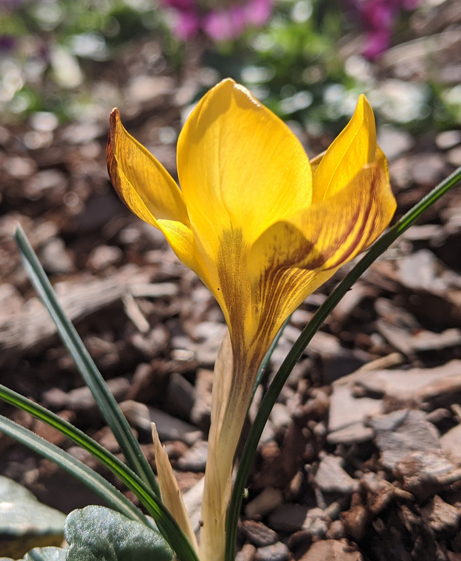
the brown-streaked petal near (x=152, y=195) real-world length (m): 0.04
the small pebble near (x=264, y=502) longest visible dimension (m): 0.01
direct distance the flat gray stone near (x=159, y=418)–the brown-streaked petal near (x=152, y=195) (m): 0.10
